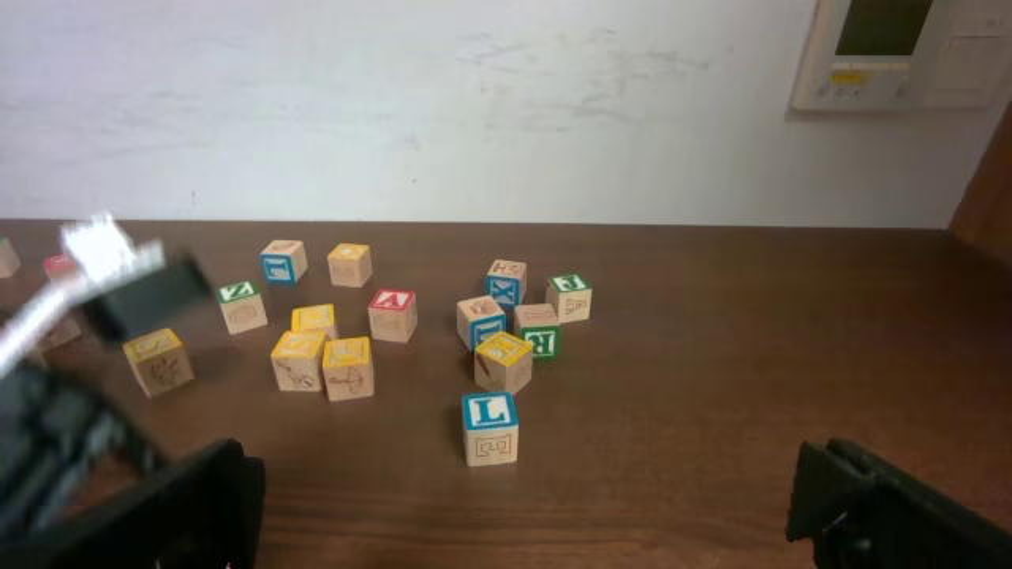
the block seen at <490, 410> range from camera:
0.304 meters
the block seen at <490, 410> est. width:
0.031 meters
